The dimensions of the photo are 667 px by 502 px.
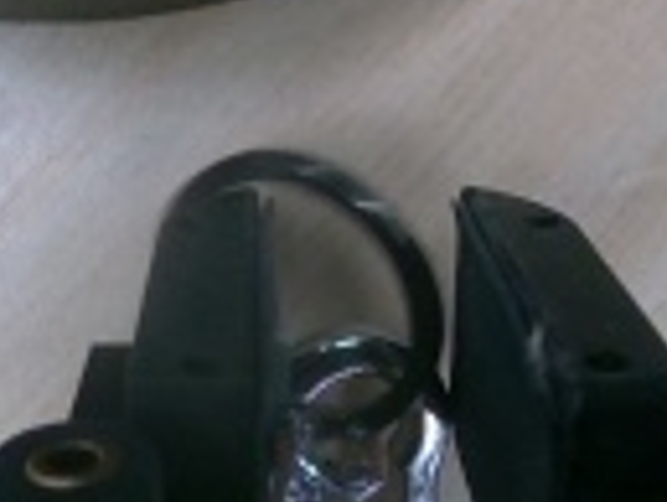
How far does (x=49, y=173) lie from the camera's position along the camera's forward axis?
113mm

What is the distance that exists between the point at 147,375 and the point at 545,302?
1.14 inches

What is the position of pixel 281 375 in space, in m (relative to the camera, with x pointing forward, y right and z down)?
(0.083, -0.004, 0.009)

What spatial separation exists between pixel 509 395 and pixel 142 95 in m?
0.05

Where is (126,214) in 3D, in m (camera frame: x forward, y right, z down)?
(0.115, -0.022, -0.004)

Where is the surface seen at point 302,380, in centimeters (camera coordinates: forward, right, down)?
(9.6, -0.3, 1.1)

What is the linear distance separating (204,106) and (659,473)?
6.0cm

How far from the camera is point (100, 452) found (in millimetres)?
69

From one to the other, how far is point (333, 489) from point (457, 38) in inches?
1.92

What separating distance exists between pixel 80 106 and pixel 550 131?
0.05 metres

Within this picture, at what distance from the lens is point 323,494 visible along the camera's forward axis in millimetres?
99

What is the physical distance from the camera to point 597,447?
2.93 inches

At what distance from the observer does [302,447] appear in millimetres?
97

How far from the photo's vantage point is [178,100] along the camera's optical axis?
0.12m

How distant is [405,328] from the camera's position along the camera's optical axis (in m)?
0.10

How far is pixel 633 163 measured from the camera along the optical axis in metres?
0.12

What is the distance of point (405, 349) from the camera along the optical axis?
9.8 cm

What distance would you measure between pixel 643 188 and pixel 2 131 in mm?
68
